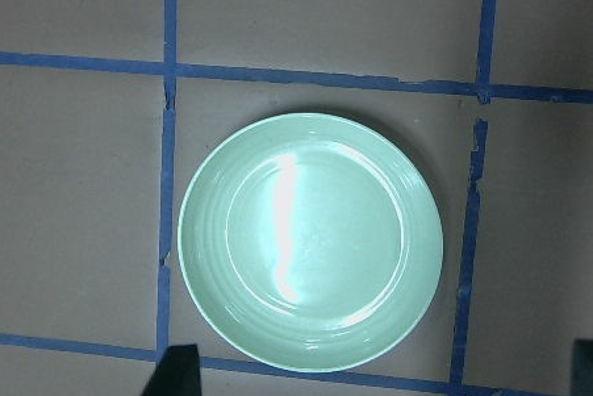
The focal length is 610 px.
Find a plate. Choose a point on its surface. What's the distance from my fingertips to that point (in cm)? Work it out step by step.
Where the fingertips would meet: pixel (380, 356), depth ≈ 16.0 cm
Plate: pixel (304, 241), depth ≈ 48.2 cm
Ahead = object depth - fingertip depth = 48.2 - 16.0 = 32.2 cm
Right of the fingertips ≈ -3.7 cm
Down from the fingertips ≈ 2.6 cm
Total distance = √(ahead² + right² + down²) = √(32.2² + (-3.7)² + 2.6²) = 32.5 cm
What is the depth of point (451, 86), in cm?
45.9
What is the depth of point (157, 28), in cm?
47.4
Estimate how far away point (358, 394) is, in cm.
50.1
